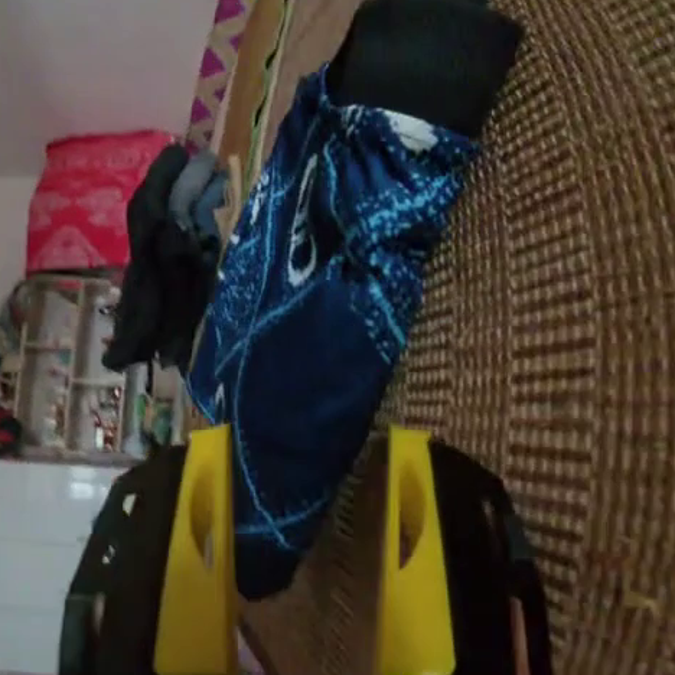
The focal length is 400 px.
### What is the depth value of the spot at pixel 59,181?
approximately 2.79 m

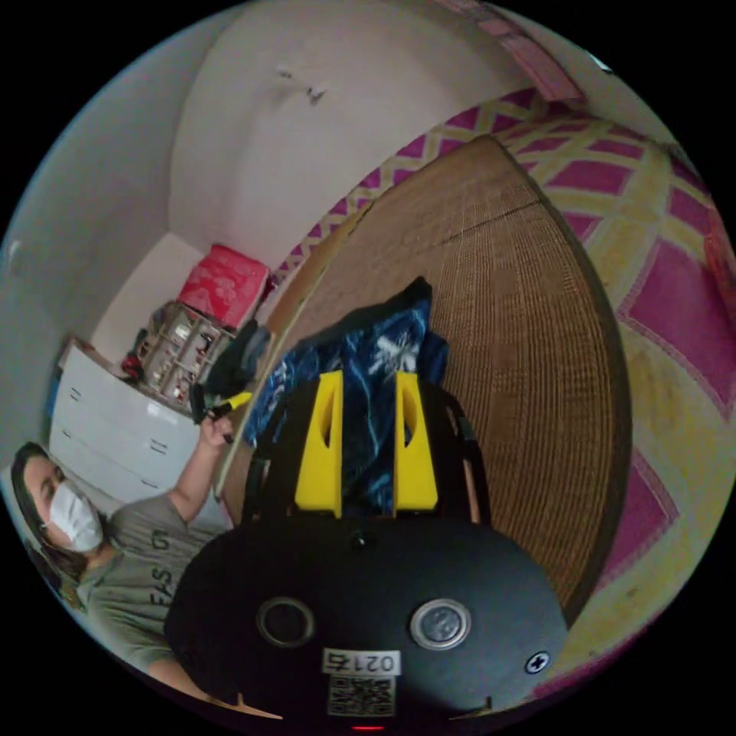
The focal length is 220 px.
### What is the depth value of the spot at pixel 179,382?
approximately 2.75 m

